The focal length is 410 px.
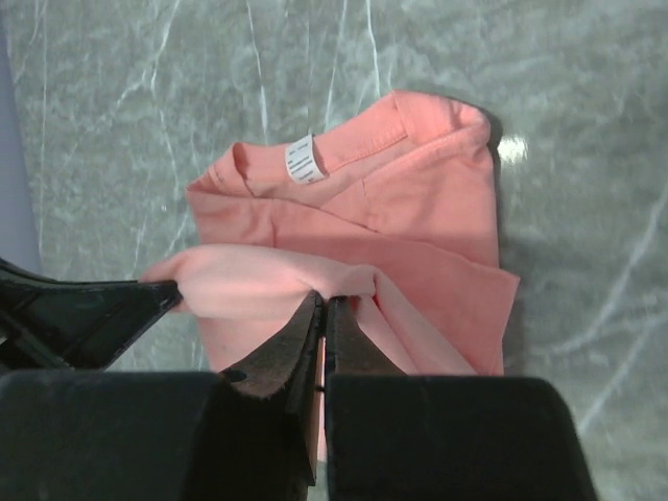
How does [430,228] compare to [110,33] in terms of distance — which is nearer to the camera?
[430,228]

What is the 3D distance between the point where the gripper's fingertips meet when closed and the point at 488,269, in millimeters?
118

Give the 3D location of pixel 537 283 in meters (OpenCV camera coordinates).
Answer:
(0.108, 0.019, 0.227)

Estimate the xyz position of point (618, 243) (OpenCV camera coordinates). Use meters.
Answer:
(0.137, -0.002, 0.202)

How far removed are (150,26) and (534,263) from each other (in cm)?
37.6

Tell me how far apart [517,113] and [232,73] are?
219 millimetres

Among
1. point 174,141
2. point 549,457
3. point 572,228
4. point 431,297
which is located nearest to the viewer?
point 549,457

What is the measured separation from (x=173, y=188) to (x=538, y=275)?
0.325m

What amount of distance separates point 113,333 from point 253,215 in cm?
12.5

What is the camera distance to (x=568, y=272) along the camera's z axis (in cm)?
21.7

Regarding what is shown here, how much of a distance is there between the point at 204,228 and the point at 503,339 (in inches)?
9.65

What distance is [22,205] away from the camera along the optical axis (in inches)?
24.21

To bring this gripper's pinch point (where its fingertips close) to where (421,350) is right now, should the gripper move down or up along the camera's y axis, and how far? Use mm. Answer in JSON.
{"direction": "down", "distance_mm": 30}

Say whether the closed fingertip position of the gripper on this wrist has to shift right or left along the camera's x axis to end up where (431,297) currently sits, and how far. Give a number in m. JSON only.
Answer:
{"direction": "right", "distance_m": 0.058}

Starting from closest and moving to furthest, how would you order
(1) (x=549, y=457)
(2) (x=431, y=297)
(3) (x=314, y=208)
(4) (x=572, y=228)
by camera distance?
(1) (x=549, y=457) → (4) (x=572, y=228) → (2) (x=431, y=297) → (3) (x=314, y=208)

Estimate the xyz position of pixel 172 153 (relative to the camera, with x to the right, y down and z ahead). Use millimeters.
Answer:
(-159, -89, 383)

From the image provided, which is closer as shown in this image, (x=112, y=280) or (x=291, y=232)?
(x=291, y=232)

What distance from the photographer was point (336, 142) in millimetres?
273

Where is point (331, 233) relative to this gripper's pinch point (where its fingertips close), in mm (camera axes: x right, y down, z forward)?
(-2, -29, 133)

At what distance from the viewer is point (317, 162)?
0.279 metres

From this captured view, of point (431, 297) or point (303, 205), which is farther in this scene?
point (303, 205)

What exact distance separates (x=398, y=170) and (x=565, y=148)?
0.089 meters

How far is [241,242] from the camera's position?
32.7 cm

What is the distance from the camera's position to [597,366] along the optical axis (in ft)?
0.714

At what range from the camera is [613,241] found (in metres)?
0.203

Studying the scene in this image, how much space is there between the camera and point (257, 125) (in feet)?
1.043

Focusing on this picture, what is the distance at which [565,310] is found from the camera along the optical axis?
22.1 cm
